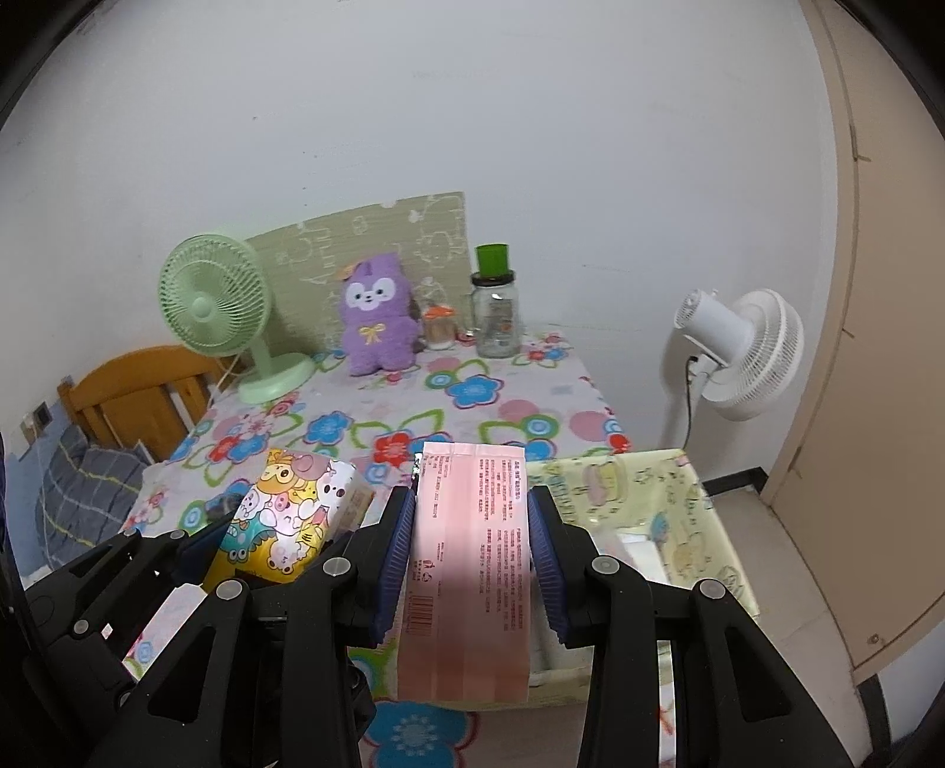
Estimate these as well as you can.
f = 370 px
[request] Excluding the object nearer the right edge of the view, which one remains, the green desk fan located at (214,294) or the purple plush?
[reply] the green desk fan
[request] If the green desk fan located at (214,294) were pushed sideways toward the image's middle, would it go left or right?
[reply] right
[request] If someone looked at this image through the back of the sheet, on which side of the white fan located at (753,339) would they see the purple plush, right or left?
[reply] right
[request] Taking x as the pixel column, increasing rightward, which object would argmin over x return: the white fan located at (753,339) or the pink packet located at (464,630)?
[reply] the pink packet
